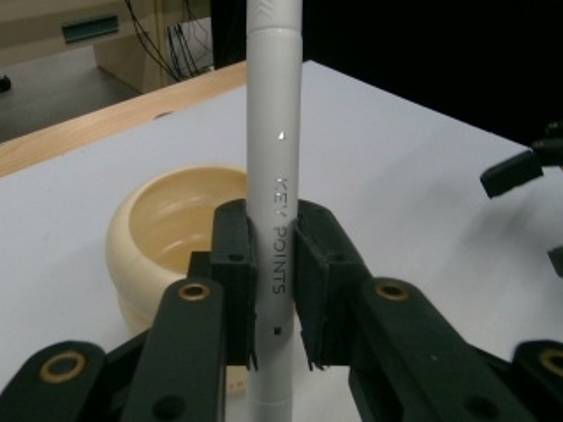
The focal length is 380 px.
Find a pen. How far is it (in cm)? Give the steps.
Location: (273, 176)
Edges: (247, 210), (296, 210)
Size in pixels = 296 - 247 = 49 px
Real size ≈ 1.2 cm
Distance from the camera = focal length × real size / size in pixels = 380 × 1.2 / 49 = 9.3 cm
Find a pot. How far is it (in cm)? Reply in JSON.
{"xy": [159, 231], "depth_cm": 21.5}
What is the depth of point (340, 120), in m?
0.460
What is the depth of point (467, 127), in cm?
45.7
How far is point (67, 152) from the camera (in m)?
0.425
